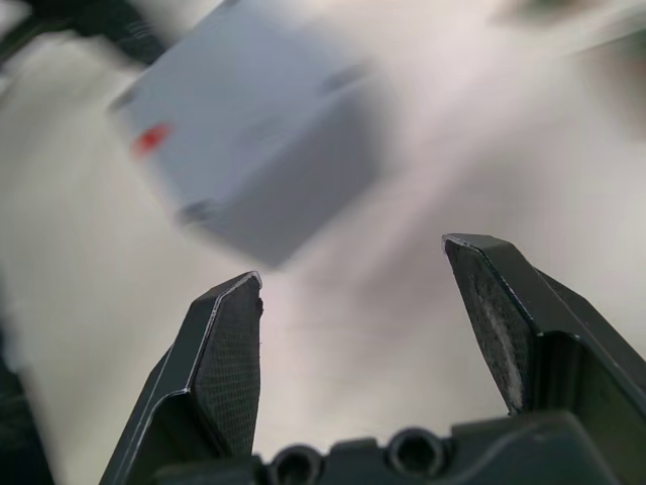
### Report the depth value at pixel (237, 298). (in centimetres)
approximately 8.8 centimetres

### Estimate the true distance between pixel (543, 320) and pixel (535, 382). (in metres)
approximately 0.011 metres

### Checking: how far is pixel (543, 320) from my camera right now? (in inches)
approximately 2.5 inches

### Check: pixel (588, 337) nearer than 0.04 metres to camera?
no

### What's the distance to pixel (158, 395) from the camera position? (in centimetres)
approximately 6.1 centimetres

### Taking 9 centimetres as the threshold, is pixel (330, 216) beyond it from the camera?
yes

